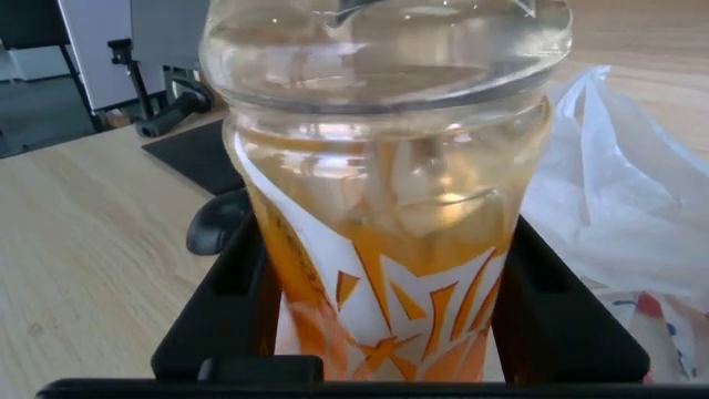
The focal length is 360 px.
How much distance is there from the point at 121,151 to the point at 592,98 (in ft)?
1.881

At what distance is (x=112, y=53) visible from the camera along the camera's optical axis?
87.5 centimetres

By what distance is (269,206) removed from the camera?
75 millimetres

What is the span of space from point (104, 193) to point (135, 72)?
64.4cm

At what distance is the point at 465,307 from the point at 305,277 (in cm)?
3.6

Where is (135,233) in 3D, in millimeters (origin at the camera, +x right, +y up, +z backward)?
(-200, -28, -335)

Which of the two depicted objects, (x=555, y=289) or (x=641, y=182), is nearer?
(x=555, y=289)

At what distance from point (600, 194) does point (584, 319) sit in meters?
0.195

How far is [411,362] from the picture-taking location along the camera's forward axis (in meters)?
0.085

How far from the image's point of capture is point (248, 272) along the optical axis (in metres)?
0.090

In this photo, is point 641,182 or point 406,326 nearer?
point 406,326

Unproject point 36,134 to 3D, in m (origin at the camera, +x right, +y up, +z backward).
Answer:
(-2.716, 0.591, -3.109)

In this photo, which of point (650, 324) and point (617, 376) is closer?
point (617, 376)

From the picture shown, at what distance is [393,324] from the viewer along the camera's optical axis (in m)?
0.078

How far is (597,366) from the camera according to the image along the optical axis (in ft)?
0.214

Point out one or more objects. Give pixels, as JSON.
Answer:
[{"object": "bottle", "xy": [387, 222]}]

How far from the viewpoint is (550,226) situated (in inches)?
9.43

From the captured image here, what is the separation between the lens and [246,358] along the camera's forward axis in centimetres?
6.7
